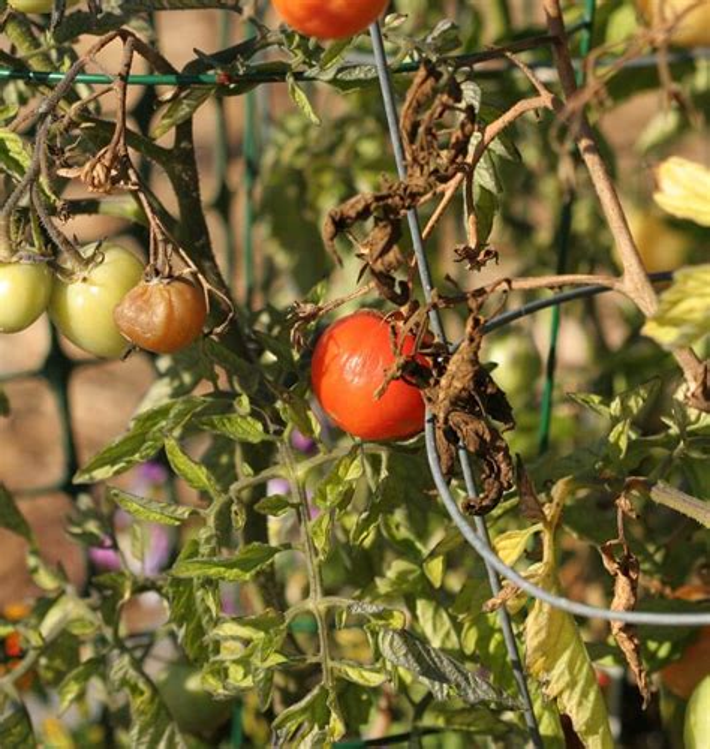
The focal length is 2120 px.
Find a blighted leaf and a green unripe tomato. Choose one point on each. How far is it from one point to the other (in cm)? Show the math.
Blighted leaf: pixel (626, 602), depth ≈ 100.7 cm
Green unripe tomato: pixel (96, 303), depth ≈ 103.1 cm
Gap across the image ≈ 29.2 cm
Depth gap = 103.1 - 100.7 = 2.4 cm
Distance = √(gap across the image² + depth gap²) = √(29.2² + 2.4²) = 29.3 cm
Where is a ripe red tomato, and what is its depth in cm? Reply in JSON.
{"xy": [363, 376], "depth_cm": 102.4}
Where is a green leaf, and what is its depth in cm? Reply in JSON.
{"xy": [439, 670], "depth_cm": 103.2}
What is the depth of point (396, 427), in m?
1.038
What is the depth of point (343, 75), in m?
1.052
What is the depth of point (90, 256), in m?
1.040
